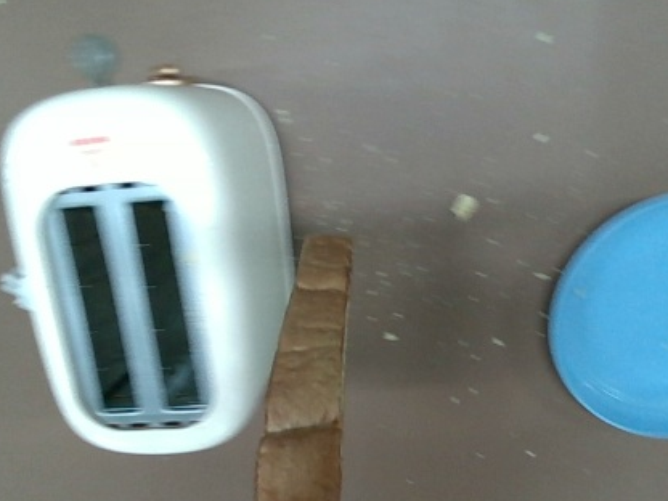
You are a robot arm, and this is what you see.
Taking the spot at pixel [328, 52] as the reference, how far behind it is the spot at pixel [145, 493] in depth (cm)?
approx. 10.0 cm

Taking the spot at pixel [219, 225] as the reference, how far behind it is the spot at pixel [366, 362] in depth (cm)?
approx. 17.8 cm

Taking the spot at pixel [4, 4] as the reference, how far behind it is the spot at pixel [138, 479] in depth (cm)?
approx. 8.2 cm

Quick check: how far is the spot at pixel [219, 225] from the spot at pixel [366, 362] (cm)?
approx. 22.8 cm

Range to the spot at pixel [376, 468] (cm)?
approx. 54.7 cm

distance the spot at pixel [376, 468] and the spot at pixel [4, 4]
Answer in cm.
approx. 48.5 cm

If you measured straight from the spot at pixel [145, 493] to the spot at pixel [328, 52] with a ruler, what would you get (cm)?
approx. 43.0 cm

